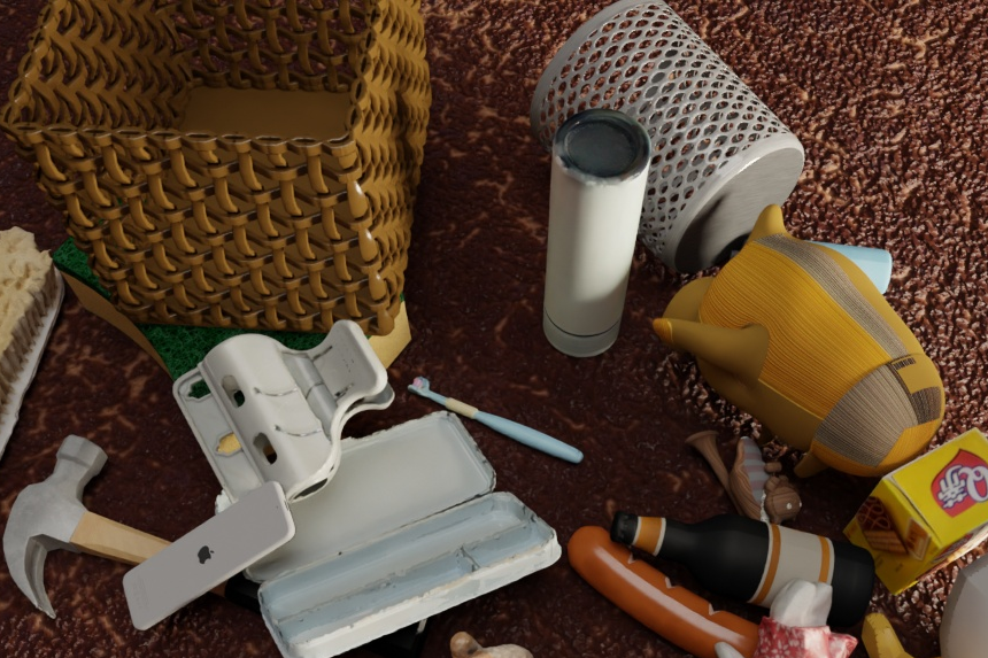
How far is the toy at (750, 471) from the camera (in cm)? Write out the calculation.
Edges: (712, 430), (782, 523)
Real size across the view ≈ 8.8 cm
Apparent size = √((782 - 712)² + (523 - 430)²) = 116 px
Focal length ≈ 1050 px
Depth = focal length · real size / apparent size = 1050 · 8.8 / 116 = 79.7 cm
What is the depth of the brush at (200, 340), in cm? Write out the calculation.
Edges: (62, 275), (410, 336)
Real size across the view ≈ 29.3 cm
Apparent size = √((410 - 62)² + (336 - 275)²) = 353 px
Depth = focal length · real size / apparent size = 1050 · 29.3 / 353 = 87.2 cm
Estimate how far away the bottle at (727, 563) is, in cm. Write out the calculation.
Edges: (611, 523), (873, 591)
Real size across the view ≈ 19.3 cm
Apparent size = √((873 - 611)² + (591 - 523)²) = 271 px
Depth = focal length · real size / apparent size = 1050 · 19.3 / 271 = 74.8 cm
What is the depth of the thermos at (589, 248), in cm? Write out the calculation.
Edges: (603, 109), (589, 356)
Real size across the view ≈ 18.6 cm
Apparent size = √((603 - 589)² + (356 - 109)²) = 247 px
Depth = focal length · real size / apparent size = 1050 · 18.6 / 247 = 79.1 cm
